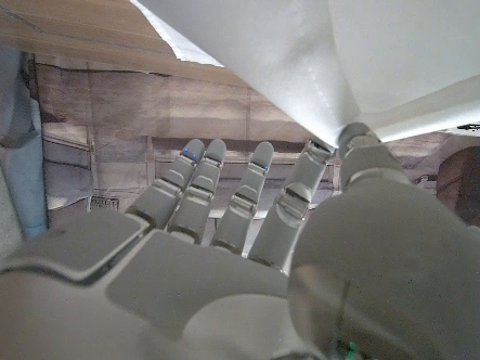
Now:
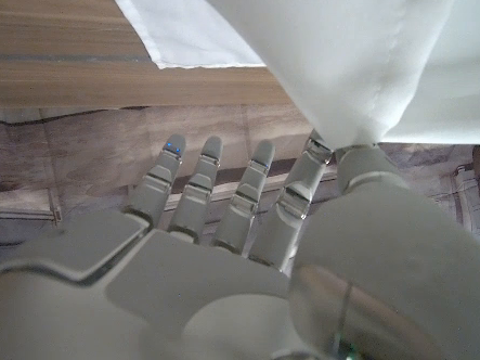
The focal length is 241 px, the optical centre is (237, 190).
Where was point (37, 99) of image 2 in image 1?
[89, 57]
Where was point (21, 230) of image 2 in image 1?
[65, 154]
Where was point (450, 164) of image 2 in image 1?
[415, 172]
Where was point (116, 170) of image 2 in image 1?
[140, 122]
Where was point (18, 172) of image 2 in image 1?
[66, 109]
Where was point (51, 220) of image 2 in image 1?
[87, 151]
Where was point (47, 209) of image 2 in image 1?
[84, 142]
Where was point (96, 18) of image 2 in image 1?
[148, 36]
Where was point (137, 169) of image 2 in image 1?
[156, 125]
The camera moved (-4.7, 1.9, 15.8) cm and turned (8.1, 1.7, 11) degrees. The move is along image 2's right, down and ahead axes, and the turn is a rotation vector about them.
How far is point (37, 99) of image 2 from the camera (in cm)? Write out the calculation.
Match in image 1: (89, 57)
Lens distortion: small, but non-square pixels can throw off triangulation
Depth ≈ 45.9 cm
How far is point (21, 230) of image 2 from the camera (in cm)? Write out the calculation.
Match in image 1: (65, 154)
Lens distortion: small
With the camera's turn undone = (65, 154) rotated by (-8.1, -1.7, -11) degrees = (54, 222)
Parallax in x = 54 - 21 = 33 px
Pixels from centre = 54 - 237 = -183 px
Depth = (focal length · move right - pixels from centre · move ahead) / parallax = (241 · (-4.7) - (-183) · 15.8) / 33 = (-1132.7 - (-2891.4)) / 33 = 1758.7 / 33 = 53.3 cm
